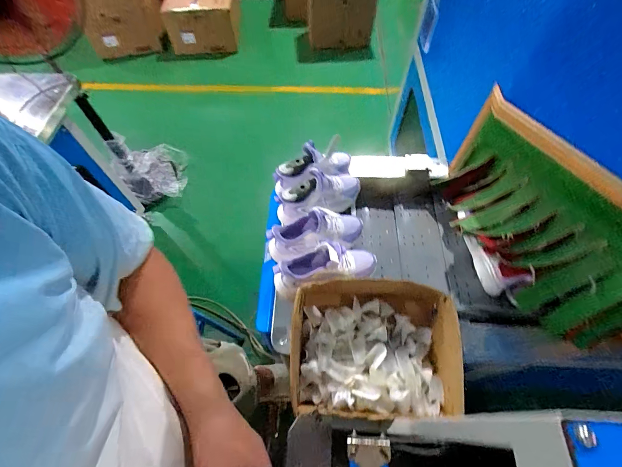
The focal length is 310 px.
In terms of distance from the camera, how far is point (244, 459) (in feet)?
1.10

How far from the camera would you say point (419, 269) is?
0.84m

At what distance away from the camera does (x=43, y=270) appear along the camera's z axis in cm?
21.7

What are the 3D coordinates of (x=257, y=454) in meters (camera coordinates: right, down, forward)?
(-0.060, 0.248, 0.352)

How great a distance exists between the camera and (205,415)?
34.6 centimetres

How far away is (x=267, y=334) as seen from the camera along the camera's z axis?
759 millimetres

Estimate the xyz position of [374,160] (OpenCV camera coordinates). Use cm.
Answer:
(22.1, -25.5, 109.0)

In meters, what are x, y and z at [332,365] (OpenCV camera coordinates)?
(0.044, 0.270, 0.638)

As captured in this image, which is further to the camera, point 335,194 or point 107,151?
point 107,151

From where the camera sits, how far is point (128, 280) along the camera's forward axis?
36.3 centimetres

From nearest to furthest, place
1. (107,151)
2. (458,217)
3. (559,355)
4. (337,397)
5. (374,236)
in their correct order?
(337,397)
(559,355)
(458,217)
(374,236)
(107,151)

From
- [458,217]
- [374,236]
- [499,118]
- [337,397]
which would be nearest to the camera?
[337,397]

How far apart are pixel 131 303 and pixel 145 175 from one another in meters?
1.60

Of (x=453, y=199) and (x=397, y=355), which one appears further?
(x=453, y=199)

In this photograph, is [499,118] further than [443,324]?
Yes

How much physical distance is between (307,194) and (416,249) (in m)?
0.34

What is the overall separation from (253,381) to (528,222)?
0.71m

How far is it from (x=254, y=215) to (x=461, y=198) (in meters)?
1.30

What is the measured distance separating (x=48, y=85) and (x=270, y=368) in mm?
1408

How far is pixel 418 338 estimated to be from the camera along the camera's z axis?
678 millimetres

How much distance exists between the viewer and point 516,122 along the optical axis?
0.71m

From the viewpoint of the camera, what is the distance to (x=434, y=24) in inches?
43.79
